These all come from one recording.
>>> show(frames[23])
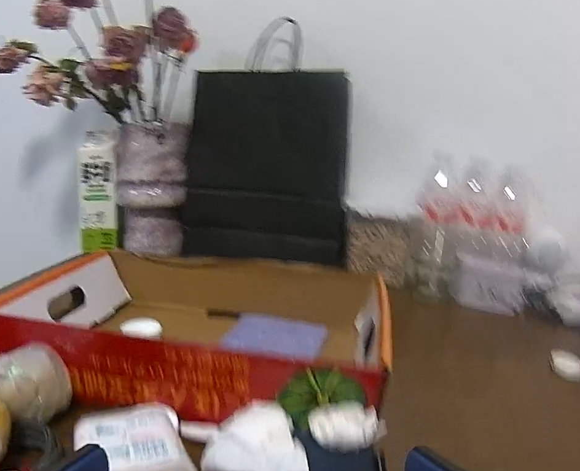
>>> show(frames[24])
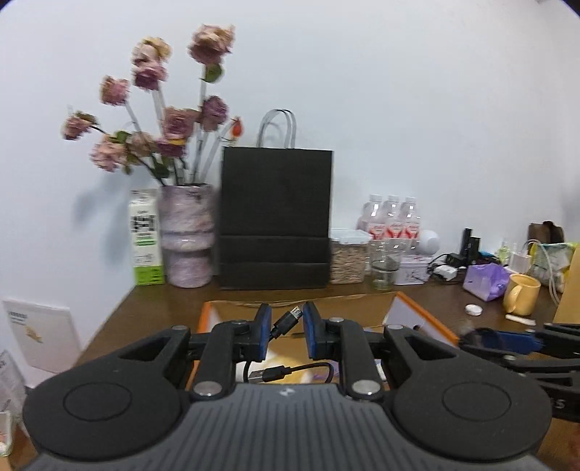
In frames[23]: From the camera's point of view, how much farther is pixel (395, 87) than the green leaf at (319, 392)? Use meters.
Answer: The depth gap between the green leaf at (319, 392) and the farther pixel (395, 87) is 0.475 m.
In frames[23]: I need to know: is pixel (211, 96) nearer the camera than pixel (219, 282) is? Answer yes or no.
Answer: No
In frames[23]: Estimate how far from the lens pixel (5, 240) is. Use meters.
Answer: From where the picture was taken, pixel (5, 240) is about 0.986 m away.
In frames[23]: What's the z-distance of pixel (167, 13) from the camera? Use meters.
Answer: Measured from the camera, pixel (167, 13) is 0.628 m away.
